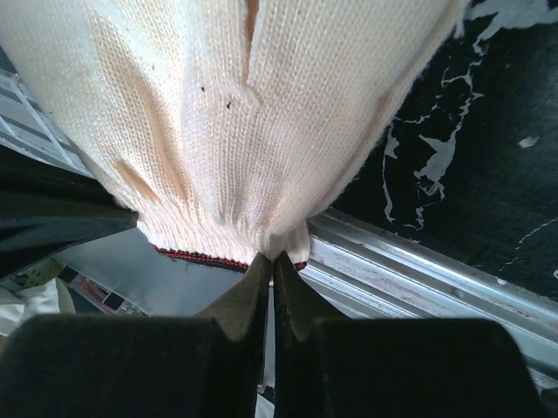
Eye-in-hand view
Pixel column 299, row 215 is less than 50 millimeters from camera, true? No.
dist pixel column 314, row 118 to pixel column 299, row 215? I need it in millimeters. Straight line: 38 millimeters.
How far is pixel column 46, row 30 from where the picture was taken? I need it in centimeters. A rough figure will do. 9 centimeters or so.
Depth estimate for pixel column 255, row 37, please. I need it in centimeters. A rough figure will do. About 7 centimeters.
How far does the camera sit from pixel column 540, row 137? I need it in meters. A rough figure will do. About 0.07 meters from the camera.
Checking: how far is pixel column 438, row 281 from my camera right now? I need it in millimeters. Approximately 134 millimeters.
